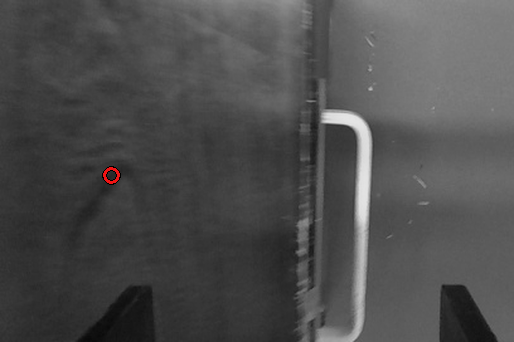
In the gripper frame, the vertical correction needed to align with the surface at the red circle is 21 millimetres up.
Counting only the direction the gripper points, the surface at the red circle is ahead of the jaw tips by 104 millimetres.
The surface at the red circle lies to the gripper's left.
